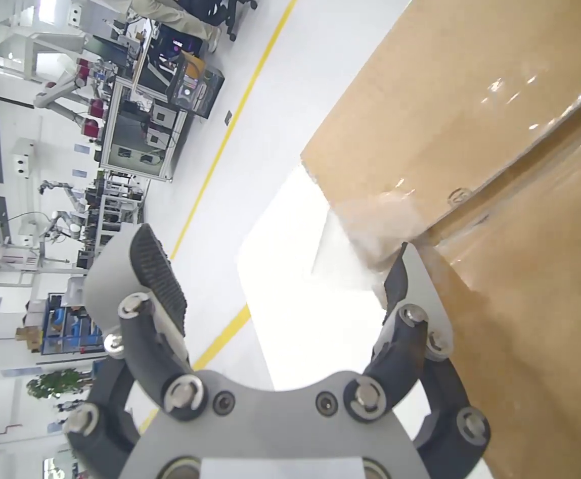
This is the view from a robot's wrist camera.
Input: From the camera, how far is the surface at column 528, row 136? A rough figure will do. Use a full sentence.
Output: The surface at column 528, row 136 sits 10 cm from the camera.
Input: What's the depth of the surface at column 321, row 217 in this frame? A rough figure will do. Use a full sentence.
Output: The camera sees the surface at column 321, row 217 at a depth of 40 cm.
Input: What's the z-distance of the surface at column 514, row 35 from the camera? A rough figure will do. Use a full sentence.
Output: In this image, the depth of the surface at column 514, row 35 is roughly 10 cm.
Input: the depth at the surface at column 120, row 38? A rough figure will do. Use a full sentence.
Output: Measured from the camera, the surface at column 120, row 38 is 218 cm away.
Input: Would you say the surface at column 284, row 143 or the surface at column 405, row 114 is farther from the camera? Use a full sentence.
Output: When the surface at column 284, row 143 and the surface at column 405, row 114 are compared by camera distance, the farther is the surface at column 284, row 143.
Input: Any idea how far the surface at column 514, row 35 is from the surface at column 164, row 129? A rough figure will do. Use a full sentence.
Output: The real-world distance between the surface at column 514, row 35 and the surface at column 164, row 129 is approximately 328 cm.
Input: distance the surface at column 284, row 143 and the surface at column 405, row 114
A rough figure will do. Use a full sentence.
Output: The straight-line distance between the surface at column 284, row 143 and the surface at column 405, row 114 is 143 cm.
